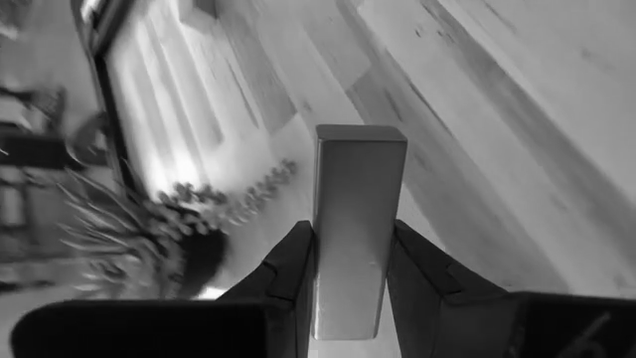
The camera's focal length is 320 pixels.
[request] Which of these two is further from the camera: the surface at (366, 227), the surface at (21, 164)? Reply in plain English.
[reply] The surface at (21, 164) is the farther one.
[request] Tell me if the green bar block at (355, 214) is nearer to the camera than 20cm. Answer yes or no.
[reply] yes
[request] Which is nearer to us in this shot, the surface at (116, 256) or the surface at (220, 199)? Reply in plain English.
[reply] The surface at (116, 256) is closer to the camera.
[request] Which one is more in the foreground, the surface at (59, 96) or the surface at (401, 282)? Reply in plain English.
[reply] The surface at (401, 282) is closer to the camera.
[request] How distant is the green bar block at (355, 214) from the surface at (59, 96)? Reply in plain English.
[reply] roughly 459.9cm
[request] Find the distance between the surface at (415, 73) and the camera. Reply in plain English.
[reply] About 22.0cm from the camera.
